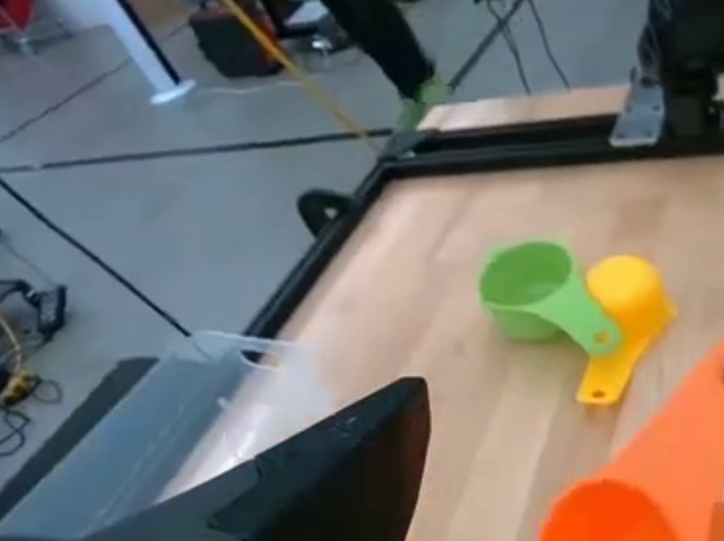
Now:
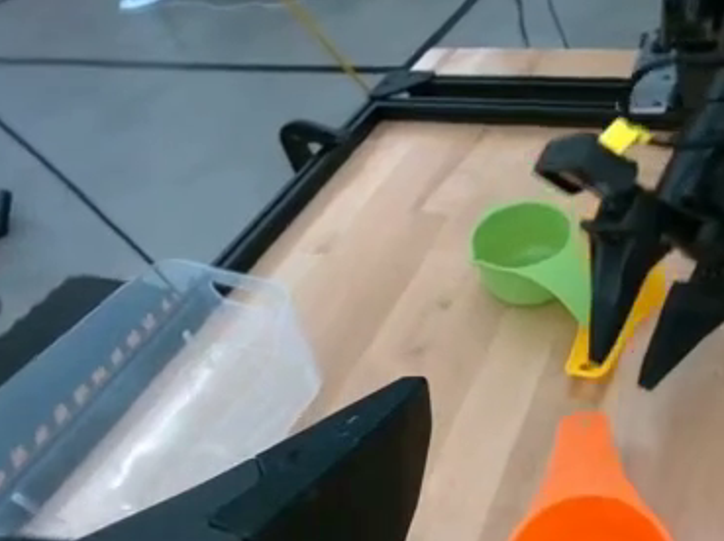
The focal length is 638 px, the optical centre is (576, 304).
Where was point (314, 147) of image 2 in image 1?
[330, 213]
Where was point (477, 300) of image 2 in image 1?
[489, 341]
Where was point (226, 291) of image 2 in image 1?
[255, 356]
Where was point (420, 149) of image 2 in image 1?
[428, 203]
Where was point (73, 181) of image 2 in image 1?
[119, 269]
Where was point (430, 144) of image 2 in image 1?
[437, 197]
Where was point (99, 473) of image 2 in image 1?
hidden
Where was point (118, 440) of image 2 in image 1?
hidden
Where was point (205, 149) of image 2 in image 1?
[237, 226]
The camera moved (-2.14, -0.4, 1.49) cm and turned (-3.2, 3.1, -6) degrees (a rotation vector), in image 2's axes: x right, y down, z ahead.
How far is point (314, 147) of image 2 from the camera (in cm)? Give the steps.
Match in image 1: (330, 213)
Lens distortion: small
With the camera's turn undone = (330, 213) rotated by (3.2, -3.1, 6) degrees = (300, 146)
Parallax in x = 300 - 314 = -14 px
Pixels from centre = 300 - 576 = -276 px
Depth = (focal length * move right - pixels from centre * move ahead) / parallax = (638 * (-2.14) - (-276) * 1.49) / (-14) = (-1365.32 - (-411.24)) / (-14) = -954.08 / (-14) = 68.1 cm
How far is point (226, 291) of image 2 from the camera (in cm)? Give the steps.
Match in image 1: (255, 356)
Lens distortion: small
With the camera's turn undone = (255, 356) rotated by (3.2, -3.1, 6) degrees = (209, 285)
Parallax in x = 209 - 226 = -17 px
Pixels from centre = 209 - 576 = -367 px
Depth = (focal length * move right - pixels from centre * move ahead) / parallax = (638 * (-2.14) - (-367) * 1.49) / (-17) = (-1365.32 - (-546.83)) / (-17) = -818.49 / (-17) = 48.1 cm
